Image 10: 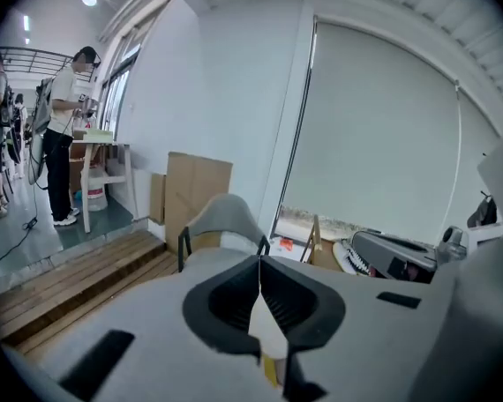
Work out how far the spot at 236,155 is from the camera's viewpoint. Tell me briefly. The camera depth at the spot at 236,155 is 0.883 m.
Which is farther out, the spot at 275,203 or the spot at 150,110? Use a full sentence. Comparing the spot at 150,110 and the spot at 275,203, the more distant object is the spot at 150,110.
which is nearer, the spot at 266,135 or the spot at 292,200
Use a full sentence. Comparing the spot at 266,135 and the spot at 292,200, the smaller distance from the camera belongs to the spot at 266,135.
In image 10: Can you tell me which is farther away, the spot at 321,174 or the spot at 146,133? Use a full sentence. Between the spot at 321,174 and the spot at 146,133, the greater distance from the camera belongs to the spot at 146,133.
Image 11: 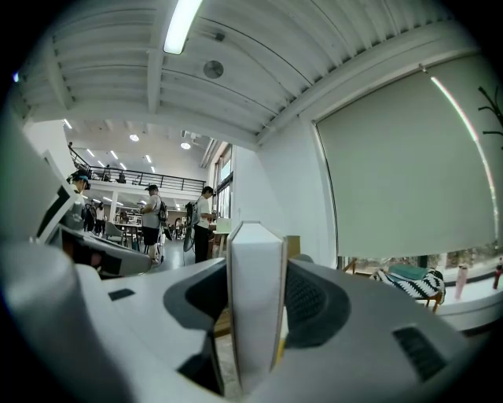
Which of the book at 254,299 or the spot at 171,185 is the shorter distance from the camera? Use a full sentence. In the comparison between the book at 254,299 and the spot at 171,185, the closer to the camera is the book at 254,299.
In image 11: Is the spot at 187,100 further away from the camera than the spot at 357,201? yes
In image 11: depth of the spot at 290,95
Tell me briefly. The camera depth at the spot at 290,95 is 1.370 m.
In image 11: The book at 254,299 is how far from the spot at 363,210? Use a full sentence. A string stretched from the spot at 363,210 to the book at 254,299 would measure 1.399 m.
